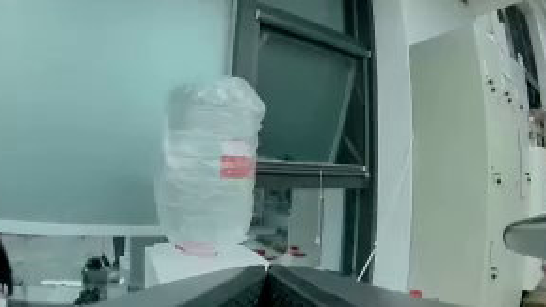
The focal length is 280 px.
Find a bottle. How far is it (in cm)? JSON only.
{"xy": [211, 168], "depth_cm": 66.4}
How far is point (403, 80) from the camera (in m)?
1.56
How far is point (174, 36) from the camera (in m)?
1.27
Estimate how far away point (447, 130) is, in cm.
129.1
